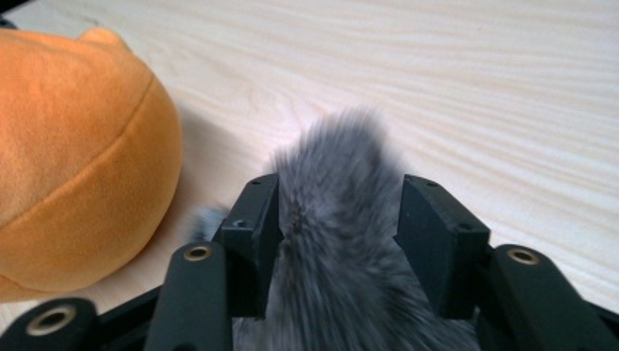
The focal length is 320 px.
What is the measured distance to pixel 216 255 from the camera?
0.066m

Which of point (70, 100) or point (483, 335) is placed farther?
point (70, 100)

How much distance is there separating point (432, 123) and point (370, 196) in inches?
2.73

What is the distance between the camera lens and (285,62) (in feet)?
0.846

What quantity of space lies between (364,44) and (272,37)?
0.283ft

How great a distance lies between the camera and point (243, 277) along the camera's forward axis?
0.238ft

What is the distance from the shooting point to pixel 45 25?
0.401 metres

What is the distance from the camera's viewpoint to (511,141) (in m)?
0.174

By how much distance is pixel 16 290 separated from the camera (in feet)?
0.412

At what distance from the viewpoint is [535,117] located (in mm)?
182

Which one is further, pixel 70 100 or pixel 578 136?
pixel 578 136

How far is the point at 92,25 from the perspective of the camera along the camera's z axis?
1.233ft

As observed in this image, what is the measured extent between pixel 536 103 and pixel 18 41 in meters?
0.262

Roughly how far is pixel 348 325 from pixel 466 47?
0.720ft

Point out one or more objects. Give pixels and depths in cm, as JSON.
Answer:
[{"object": "fur", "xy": [332, 182], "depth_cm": 16.6}]

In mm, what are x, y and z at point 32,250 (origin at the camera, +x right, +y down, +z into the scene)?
(-102, 28, 116)

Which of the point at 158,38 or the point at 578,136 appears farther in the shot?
the point at 158,38

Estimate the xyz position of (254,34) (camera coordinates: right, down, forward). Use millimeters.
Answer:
(-51, -132, 296)
